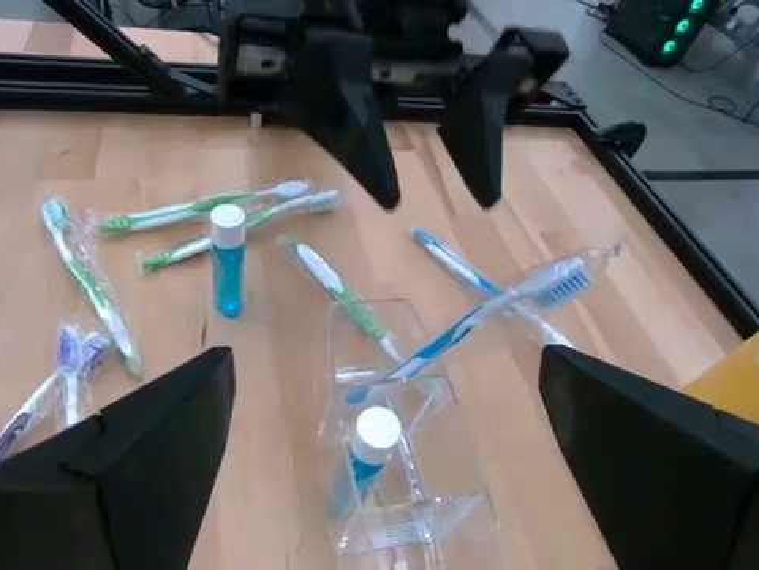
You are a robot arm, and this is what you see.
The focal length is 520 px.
Relative to the gripper, the small teal bottle @ (226, 214) is on the left.
Along where the gripper points, the separation between its tips and the small teal bottle @ (226, 214) is 234 millimetres.
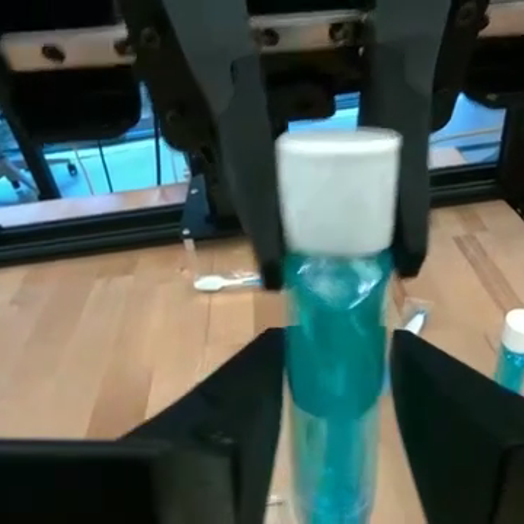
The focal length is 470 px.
Relative to the gripper, the small blue bottle @ (523, 328) is on the right.
Along where the gripper points, the separation between its tips and the small blue bottle @ (523, 328) is 179 millimetres.
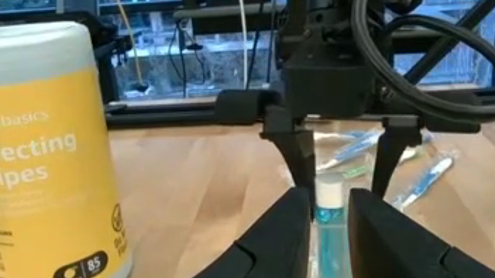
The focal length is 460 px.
Relative to the gripper, the yellow cylindrical canister @ (11, 72) is on the left.
Along where the gripper points, the separation between its tips and the yellow cylindrical canister @ (11, 72) is 186 millimetres.
